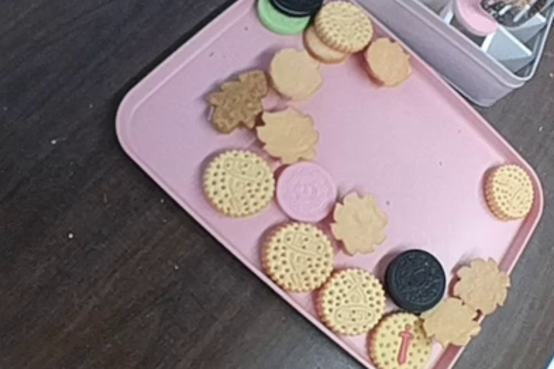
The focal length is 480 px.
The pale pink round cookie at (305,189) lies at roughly 13 in from the camera.
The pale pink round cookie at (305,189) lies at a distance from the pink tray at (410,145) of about 4 in.
